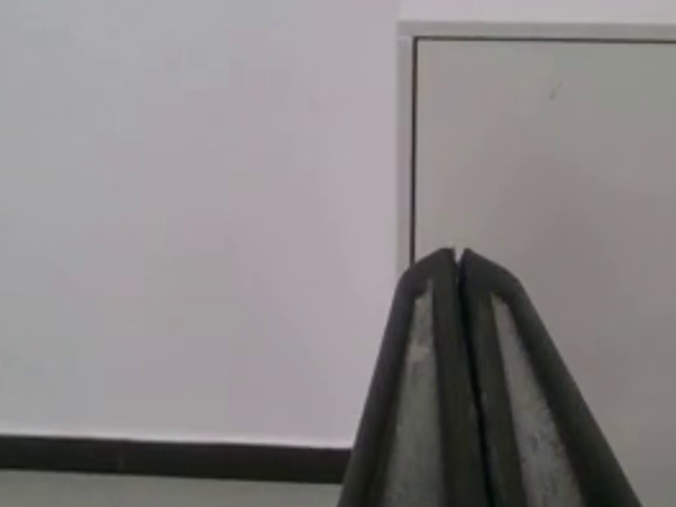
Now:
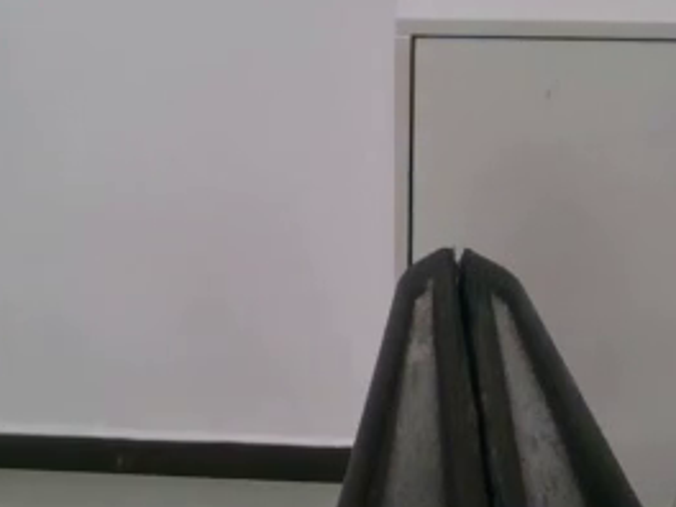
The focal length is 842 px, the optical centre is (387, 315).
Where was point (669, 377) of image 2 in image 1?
[672, 380]
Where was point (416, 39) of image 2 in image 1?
[418, 41]
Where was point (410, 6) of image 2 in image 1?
[413, 8]
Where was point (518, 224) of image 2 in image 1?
[521, 226]
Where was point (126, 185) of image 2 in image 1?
[128, 187]
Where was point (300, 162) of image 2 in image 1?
[303, 164]
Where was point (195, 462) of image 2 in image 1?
[197, 463]
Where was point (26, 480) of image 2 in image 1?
[28, 481]
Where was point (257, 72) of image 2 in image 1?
[259, 74]
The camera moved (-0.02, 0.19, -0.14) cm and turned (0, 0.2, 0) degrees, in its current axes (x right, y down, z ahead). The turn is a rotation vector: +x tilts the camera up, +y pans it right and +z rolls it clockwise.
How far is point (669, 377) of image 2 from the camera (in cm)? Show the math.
Match in image 1: (672, 380)
Lens distortion: small
Corrected for the turn = (672, 380) rotated by (0, -0.2, 0) degrees = (669, 380)
Shift in y = 380 - 377 = 3 px, too small to triangulate
Estimated depth ≈ 74.2 cm
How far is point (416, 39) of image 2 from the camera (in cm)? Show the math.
Match in image 1: (418, 41)
Lens distortion: small
Corrected for the turn = (418, 41) rotated by (0, -0.2, 0) degrees = (415, 41)
Shift in y = 41 - 39 = 2 px, too small to triangulate
Estimated depth ≈ 54.0 cm
